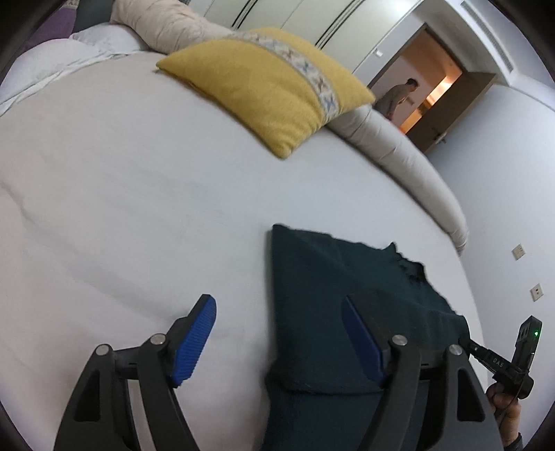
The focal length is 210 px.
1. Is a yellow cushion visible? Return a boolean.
true
